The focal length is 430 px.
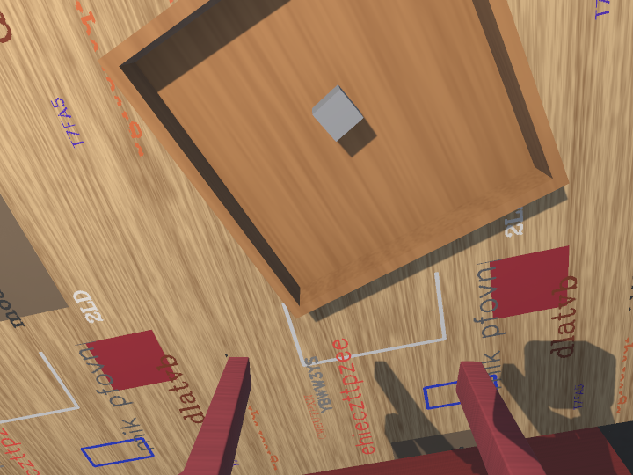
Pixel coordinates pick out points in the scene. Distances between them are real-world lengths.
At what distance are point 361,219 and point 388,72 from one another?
0.260 feet

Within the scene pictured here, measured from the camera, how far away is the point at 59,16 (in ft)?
0.655

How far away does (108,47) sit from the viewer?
0.676 feet

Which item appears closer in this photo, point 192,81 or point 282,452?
point 192,81

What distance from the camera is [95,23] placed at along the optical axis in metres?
0.201

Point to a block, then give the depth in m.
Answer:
(337, 113), 0.202 m

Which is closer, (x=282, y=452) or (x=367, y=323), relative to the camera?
(x=367, y=323)

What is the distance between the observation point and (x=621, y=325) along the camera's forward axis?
28.6 centimetres

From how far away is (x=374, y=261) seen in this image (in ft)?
0.799

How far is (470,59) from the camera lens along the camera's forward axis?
20.8cm

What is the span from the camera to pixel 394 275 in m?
0.266

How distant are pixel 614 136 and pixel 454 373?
179mm

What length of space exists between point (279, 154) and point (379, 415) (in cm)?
21.2

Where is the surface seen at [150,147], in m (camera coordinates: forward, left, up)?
(0.228, 0.088, 0.048)

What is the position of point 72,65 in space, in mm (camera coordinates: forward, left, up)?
(209, 119, 84)

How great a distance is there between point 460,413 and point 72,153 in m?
0.312

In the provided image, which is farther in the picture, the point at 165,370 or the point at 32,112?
the point at 165,370

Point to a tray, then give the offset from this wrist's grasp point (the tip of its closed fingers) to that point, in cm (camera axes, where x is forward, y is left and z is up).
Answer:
[369, 186], offset (9.8, -1.7, 7.2)

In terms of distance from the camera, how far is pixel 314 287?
257 mm
